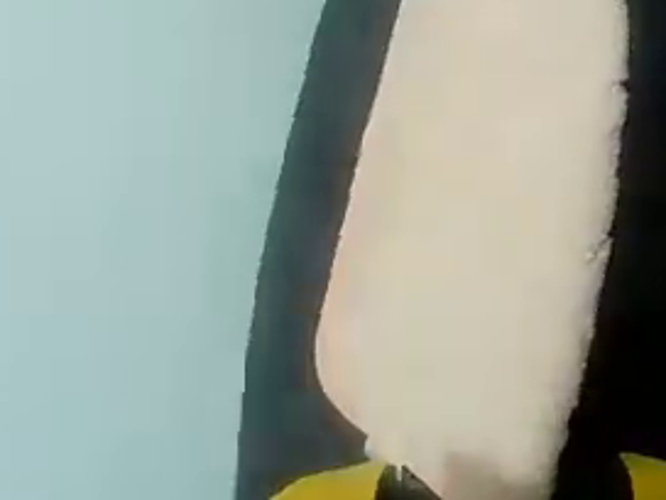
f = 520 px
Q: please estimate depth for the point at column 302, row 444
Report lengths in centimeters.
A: 35.2 centimetres.
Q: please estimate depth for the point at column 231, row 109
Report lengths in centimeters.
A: 53.9 centimetres.
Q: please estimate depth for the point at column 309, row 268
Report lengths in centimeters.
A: 38.4 centimetres.
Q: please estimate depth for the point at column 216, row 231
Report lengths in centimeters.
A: 53.8 centimetres.
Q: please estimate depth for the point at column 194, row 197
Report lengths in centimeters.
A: 52.7 centimetres.
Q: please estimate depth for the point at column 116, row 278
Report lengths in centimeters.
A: 49.6 centimetres.
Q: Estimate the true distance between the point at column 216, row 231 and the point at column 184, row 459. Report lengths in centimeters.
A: 24.4 centimetres.
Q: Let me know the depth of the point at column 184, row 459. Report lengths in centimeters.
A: 51.9 centimetres.
